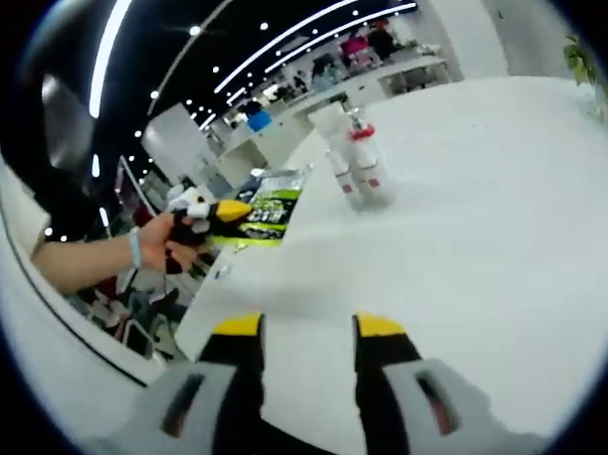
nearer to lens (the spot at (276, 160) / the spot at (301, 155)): The spot at (301, 155).
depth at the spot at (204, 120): 14.0 feet.
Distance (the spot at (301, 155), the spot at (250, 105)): 13.6 feet.
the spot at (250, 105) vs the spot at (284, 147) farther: The spot at (250, 105).
